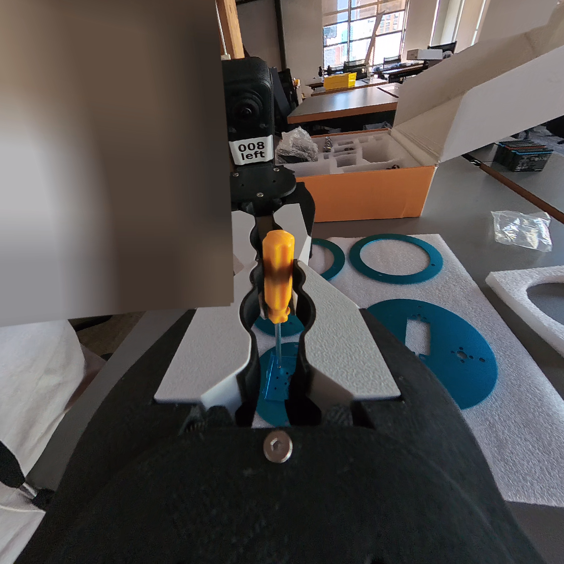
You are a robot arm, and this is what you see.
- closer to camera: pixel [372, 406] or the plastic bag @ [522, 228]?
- pixel [372, 406]
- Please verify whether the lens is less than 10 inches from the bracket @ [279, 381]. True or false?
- true
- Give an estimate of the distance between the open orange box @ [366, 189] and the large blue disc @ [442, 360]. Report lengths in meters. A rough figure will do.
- 0.29 meters
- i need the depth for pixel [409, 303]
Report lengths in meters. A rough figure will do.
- 0.27 meters
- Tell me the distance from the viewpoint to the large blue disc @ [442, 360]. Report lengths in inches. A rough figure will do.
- 8 inches
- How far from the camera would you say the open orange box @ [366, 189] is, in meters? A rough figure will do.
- 0.39 meters
